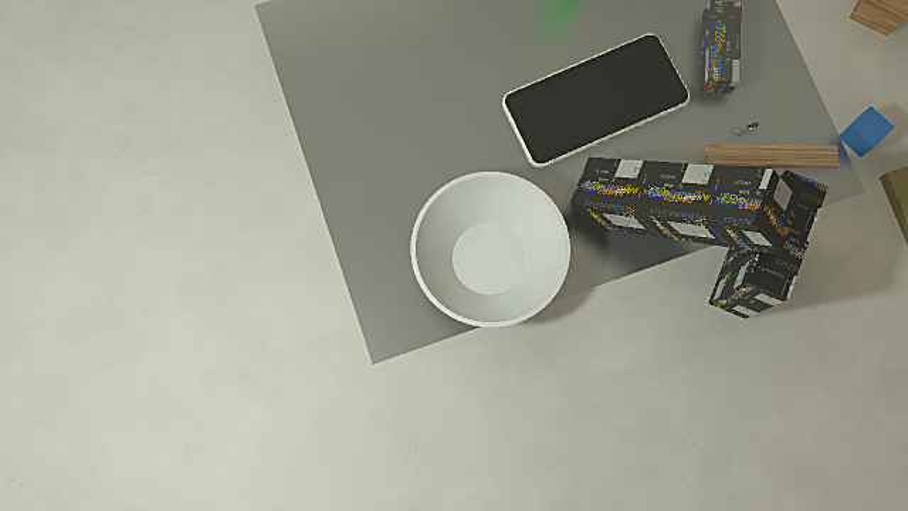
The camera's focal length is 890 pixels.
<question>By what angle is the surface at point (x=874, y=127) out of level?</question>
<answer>0°</answer>
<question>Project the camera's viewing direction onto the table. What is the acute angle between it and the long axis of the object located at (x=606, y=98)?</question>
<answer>68°</answer>
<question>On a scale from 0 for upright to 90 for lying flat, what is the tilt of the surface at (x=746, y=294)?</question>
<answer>0°</answer>
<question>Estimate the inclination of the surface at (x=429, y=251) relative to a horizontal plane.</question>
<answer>54°</answer>
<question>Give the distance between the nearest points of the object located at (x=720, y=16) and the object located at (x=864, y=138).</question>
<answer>9.8 centimeters</answer>
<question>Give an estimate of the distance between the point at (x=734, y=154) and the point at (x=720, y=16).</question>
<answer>11.8 centimeters</answer>
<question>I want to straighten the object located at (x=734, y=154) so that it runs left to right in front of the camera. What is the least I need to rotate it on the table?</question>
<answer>1°</answer>
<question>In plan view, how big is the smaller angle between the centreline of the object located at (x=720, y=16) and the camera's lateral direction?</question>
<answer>85°</answer>
